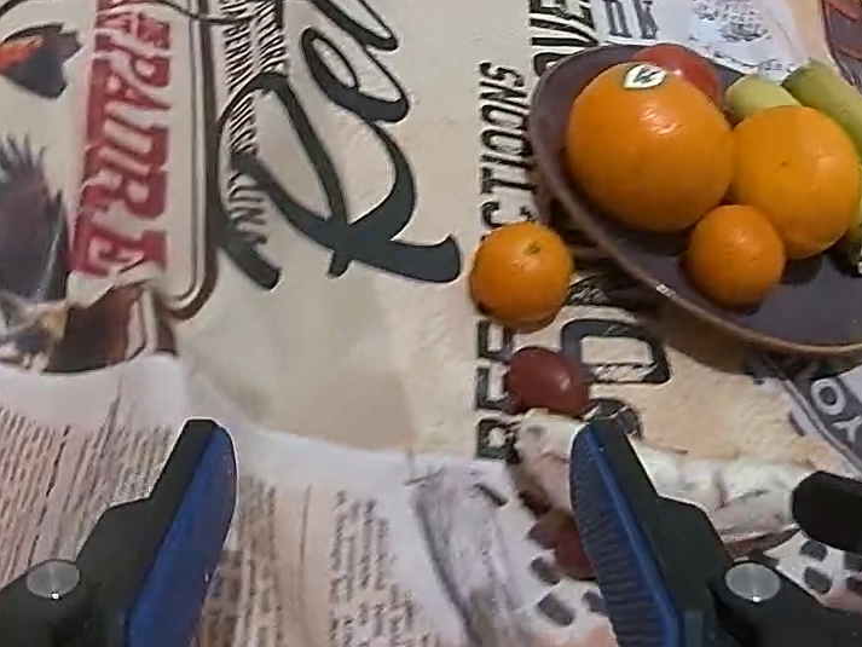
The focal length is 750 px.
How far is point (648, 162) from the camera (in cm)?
25.0
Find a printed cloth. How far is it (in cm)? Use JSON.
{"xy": [163, 144], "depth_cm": 28.1}
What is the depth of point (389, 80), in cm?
33.5
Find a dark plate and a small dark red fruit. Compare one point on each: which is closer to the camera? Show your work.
Dark plate: pixel (827, 308), depth ≈ 27.0 cm
Small dark red fruit: pixel (549, 380), depth ≈ 22.5 cm
Depths: 22.5 < 27.0
Closer to the camera: small dark red fruit
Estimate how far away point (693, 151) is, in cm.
25.1
